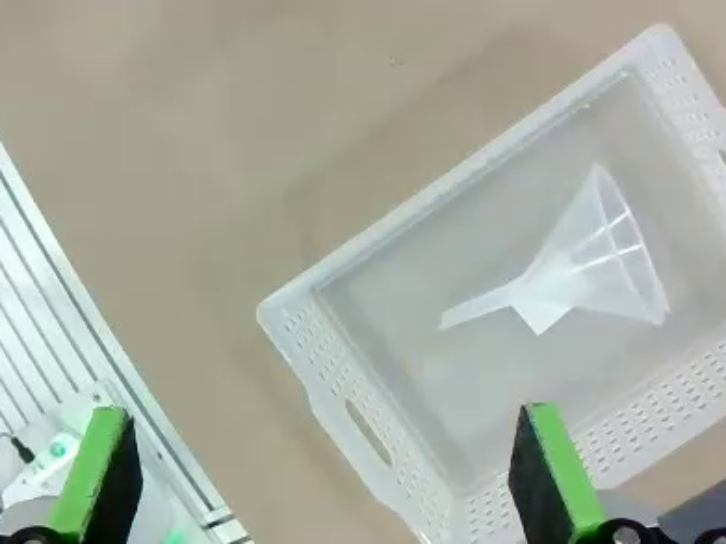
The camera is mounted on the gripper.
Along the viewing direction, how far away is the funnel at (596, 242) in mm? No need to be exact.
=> 422mm
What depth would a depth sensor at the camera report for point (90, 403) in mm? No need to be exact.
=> 661mm
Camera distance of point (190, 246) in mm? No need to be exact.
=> 463mm
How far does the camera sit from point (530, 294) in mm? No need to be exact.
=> 435mm
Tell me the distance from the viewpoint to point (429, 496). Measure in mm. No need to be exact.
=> 437mm
